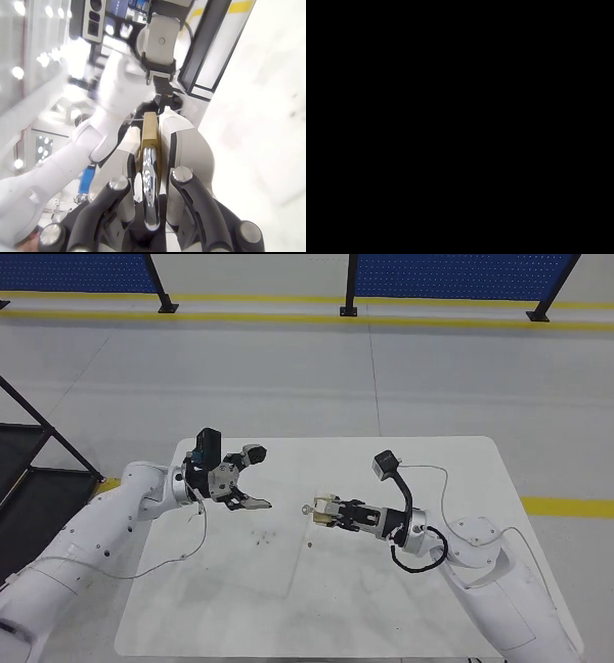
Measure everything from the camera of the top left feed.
* **the lock @ 147,130 depth estimate:** 109 mm.
* **depth of the spot at 210,92:** 1537 mm.
* **the spot at 163,20 range from camera:** 240 mm.
* **the spot at 219,213/the spot at 34,17 farther from lens:** The spot at 34,17.
* **depth reading for the spot at 200,245:** 62 mm.
* **the spot at 210,92–the spot at 298,173 distance:** 1331 mm.
